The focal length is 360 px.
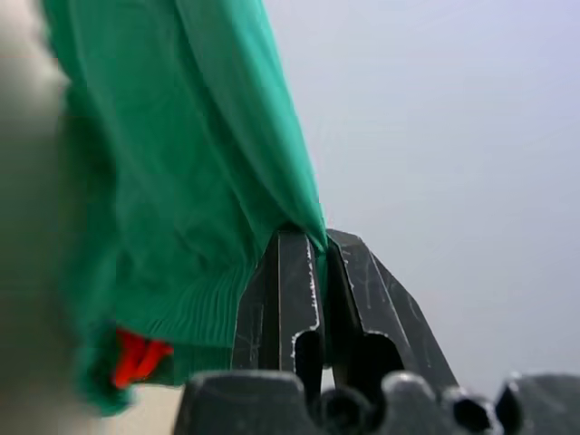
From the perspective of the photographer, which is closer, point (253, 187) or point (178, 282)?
point (253, 187)

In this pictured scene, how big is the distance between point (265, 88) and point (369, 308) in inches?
1.86

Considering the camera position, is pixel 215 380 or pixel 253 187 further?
pixel 253 187

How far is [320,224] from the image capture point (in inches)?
3.09

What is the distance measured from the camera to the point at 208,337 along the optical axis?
100 mm

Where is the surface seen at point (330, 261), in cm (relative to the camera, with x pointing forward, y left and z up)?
(7.5, -0.9, -0.9)

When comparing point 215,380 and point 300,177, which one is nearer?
point 215,380

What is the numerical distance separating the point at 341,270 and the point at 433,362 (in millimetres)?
23

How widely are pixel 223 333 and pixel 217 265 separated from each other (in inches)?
0.91

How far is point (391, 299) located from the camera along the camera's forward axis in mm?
66

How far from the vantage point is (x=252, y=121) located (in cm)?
7.6

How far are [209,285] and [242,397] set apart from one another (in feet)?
0.223

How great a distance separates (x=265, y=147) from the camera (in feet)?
0.249

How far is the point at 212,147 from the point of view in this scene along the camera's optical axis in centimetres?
8.9

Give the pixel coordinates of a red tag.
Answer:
(137, 354)

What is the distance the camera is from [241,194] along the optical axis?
87 mm

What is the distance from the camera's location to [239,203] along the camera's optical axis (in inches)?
3.81

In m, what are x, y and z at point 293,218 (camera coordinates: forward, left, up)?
(0.080, -0.001, 0.000)
